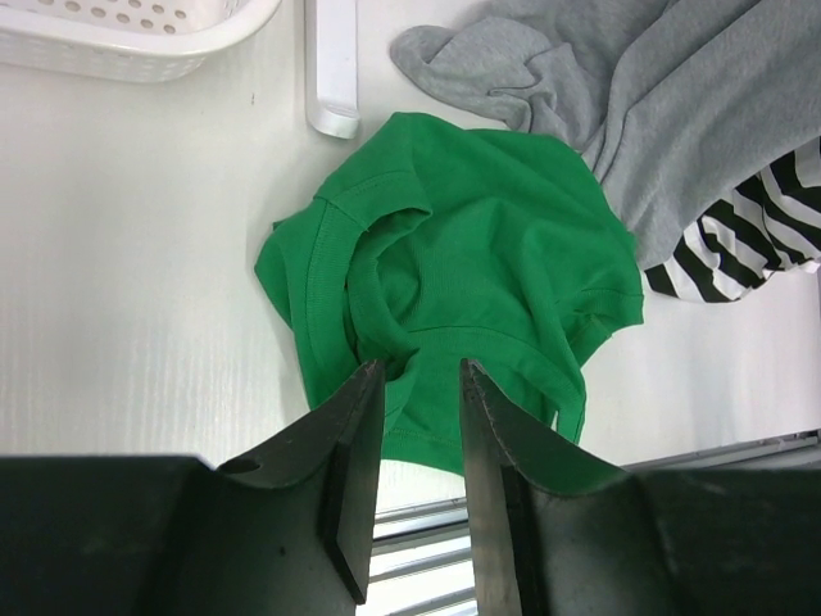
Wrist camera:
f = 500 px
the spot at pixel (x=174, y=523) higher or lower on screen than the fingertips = Lower
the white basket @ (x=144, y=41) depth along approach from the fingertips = 14.2 cm
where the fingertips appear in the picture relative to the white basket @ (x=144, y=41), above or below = Below
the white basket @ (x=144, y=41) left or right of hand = Left
